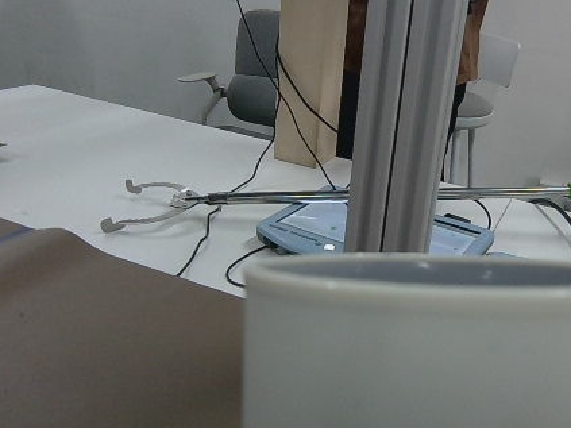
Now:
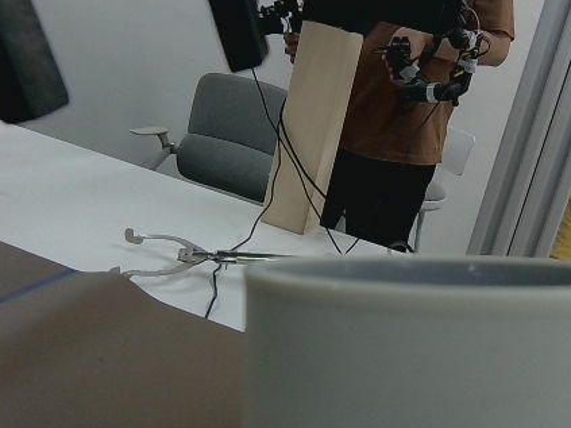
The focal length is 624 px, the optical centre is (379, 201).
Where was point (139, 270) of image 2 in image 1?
[131, 220]
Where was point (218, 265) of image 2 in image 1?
[215, 207]
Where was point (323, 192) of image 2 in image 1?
[330, 123]
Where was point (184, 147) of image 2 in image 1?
[233, 89]
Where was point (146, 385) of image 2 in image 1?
[56, 337]
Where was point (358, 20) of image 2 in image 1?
out of view
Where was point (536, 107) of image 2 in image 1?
[393, 14]
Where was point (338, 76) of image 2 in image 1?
out of view
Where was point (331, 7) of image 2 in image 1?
out of view
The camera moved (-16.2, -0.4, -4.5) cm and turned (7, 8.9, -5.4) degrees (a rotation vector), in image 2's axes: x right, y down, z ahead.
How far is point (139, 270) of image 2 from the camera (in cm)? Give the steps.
Match in image 1: (131, 220)
Lens distortion: small
Without the rotation = (131, 220) rotated by (-7, -8.9, 5.4) degrees = (3, 271)
Parallax in x = 3 − 139 = -136 px
Pixels from centre = 3 − 379 = -376 px
Depth = (focal length × move right − pixels from centre × move ahead) / parallax = (624 × (-16.2) − (-376) × (-4.5)) / (-136) = (-10108.8 − 1692) / (-136) = -11800.8 / (-136) = 86.8 cm
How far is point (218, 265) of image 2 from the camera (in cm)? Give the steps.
Match in image 1: (215, 207)
Lens distortion: small
Without the rotation = (215, 207) rotated by (-7, -8.9, 5.4) degrees = (101, 265)
Parallax in x = 101 − 218 = -117 px
Pixels from centre = 101 − 379 = -278 px
Depth = (focal length × move right − pixels from centre × move ahead) / parallax = (624 × (-16.2) − (-278) × (-4.5)) / (-117) = (-10108.8 − 1251) / (-117) = -11359.8 / (-117) = 97.1 cm
